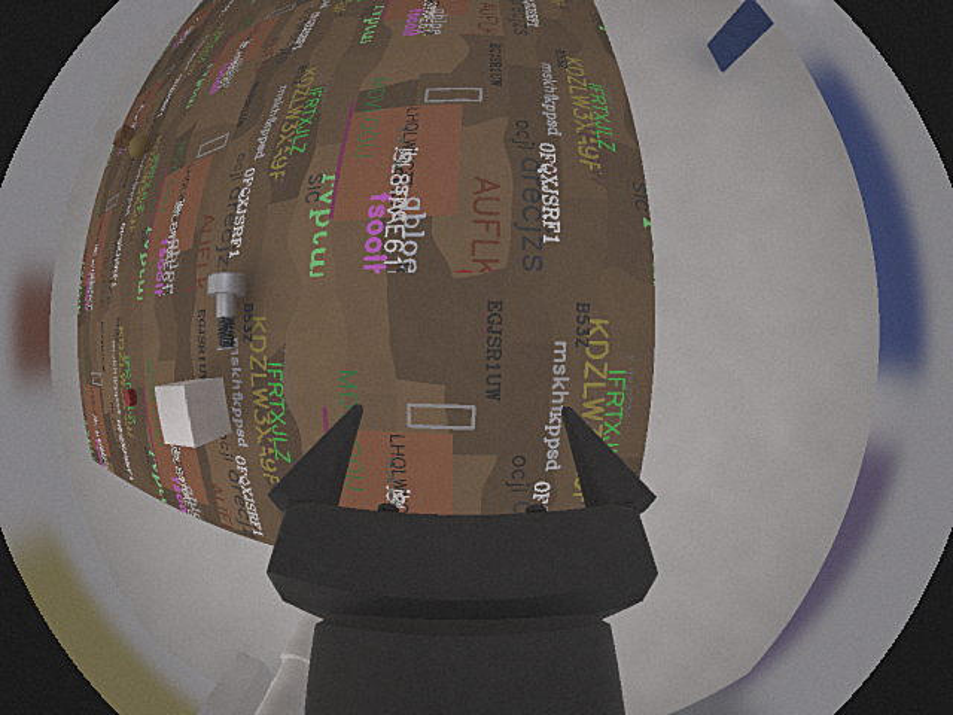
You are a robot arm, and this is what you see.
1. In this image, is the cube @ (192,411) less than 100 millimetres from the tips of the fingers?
No
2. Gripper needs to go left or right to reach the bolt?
Left
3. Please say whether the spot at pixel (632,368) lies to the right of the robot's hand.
Yes
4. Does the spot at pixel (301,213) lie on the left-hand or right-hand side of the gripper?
Left
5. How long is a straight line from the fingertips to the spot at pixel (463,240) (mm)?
160 millimetres
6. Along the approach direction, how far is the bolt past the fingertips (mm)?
118 millimetres
